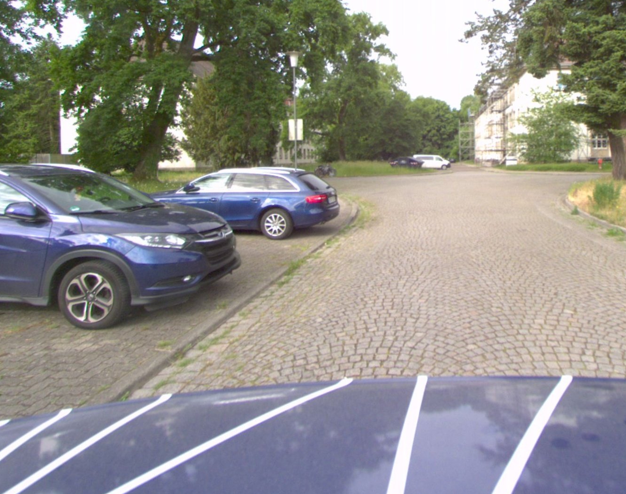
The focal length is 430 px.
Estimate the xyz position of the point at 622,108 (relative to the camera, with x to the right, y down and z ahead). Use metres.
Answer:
(10.52, -4.55, 12.05)

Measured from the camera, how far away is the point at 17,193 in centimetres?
520

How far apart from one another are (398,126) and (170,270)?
68274mm

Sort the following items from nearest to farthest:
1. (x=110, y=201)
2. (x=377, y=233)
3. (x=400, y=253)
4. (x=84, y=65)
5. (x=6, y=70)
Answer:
(x=110, y=201) → (x=400, y=253) → (x=377, y=233) → (x=6, y=70) → (x=84, y=65)

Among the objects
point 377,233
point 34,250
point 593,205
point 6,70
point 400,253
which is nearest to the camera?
point 34,250

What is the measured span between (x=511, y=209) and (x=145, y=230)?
10.6 meters

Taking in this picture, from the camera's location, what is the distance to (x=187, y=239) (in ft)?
17.0

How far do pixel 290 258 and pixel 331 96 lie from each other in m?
50.9

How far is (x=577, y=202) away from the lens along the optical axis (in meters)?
12.2

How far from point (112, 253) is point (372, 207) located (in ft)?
36.6

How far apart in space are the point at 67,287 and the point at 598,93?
15.0 meters

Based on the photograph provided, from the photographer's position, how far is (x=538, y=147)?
1522 inches

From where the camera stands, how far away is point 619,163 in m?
14.8

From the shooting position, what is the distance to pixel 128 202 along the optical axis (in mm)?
6259

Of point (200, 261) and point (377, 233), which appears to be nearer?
point (200, 261)

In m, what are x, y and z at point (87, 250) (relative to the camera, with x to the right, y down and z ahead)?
(-2.01, -0.03, 4.80)

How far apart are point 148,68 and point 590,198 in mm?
21216

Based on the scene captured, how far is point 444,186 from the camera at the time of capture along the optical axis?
22.5 metres

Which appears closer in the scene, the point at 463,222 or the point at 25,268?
the point at 25,268

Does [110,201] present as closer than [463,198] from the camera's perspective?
Yes

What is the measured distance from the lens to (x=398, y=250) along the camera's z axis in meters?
7.95

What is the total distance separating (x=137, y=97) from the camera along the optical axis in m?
22.5

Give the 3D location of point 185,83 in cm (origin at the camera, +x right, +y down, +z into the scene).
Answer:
(-620, -833, 2286)
